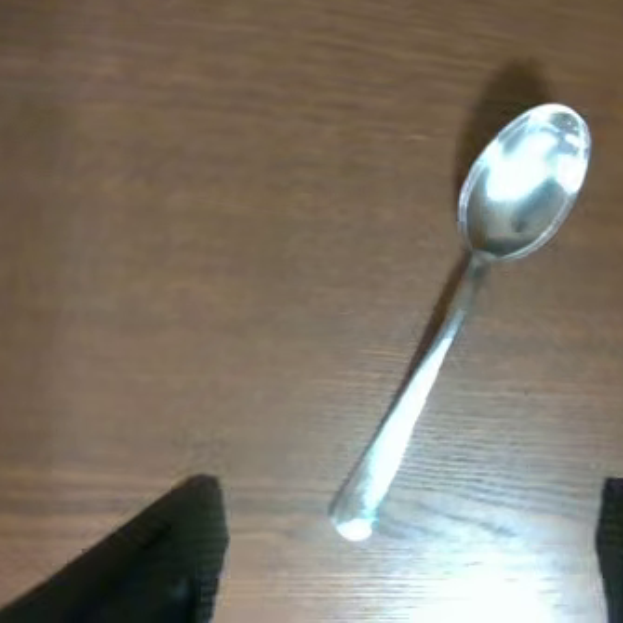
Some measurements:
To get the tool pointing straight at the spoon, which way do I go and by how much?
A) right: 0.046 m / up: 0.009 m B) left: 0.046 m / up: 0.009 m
A)
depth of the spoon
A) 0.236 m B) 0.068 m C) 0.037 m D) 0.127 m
A)
